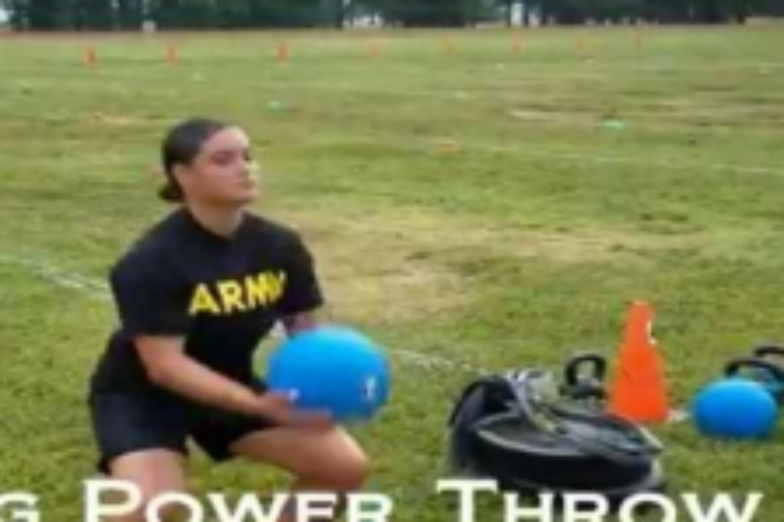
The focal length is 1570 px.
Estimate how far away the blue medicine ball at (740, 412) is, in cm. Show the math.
Edge pixels: (688, 408), (780, 408)
Real span ≈ 24.9 cm
Span in the image = 780 - 688 = 92 px
Depth = focal length · real span / span in the image = 1570 · 24.9 / 92 = 424.9 cm
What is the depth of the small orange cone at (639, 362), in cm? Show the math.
Edge pixels: (630, 302), (655, 425)
Real span ≈ 35.8 cm
Span in the image = √((655 - 630)² + (425 - 302)²) = 126 px
Depth = focal length · real span / span in the image = 1570 · 35.8 / 126 = 446.1 cm
